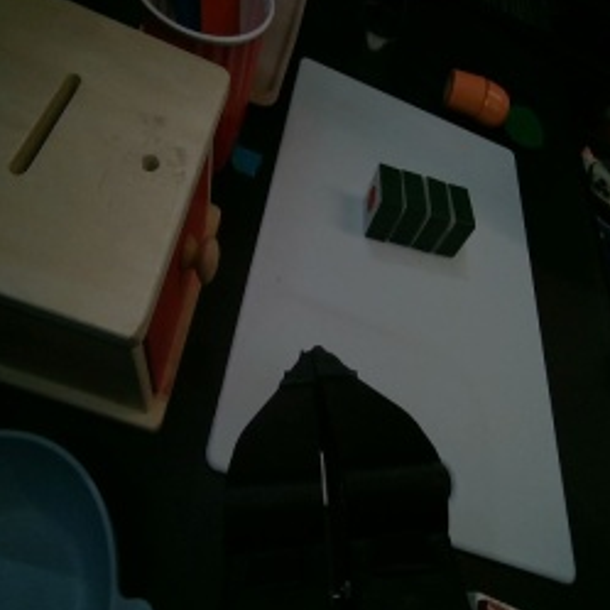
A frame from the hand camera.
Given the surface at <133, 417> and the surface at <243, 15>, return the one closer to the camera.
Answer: The surface at <133, 417>
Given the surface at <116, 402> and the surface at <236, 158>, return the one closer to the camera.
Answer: The surface at <116, 402>
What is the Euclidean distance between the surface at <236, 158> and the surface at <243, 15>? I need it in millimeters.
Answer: 90 mm
